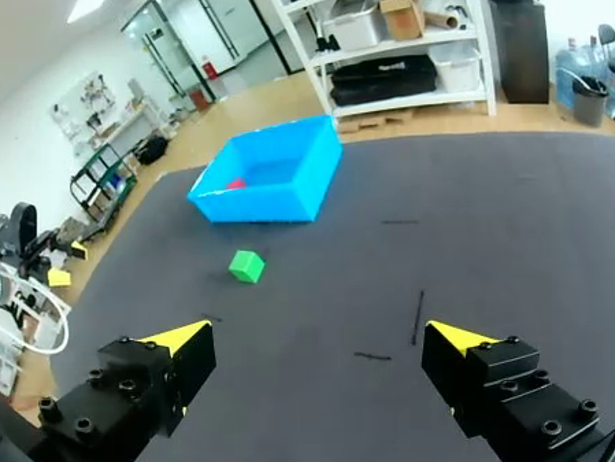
<question>width of the green cube, in cm? Digits only.</question>
<answer>4.6</answer>
<question>For this image, determine the depth of the green cube. Give it in cm. Digits only.</question>
<answer>35.8</answer>
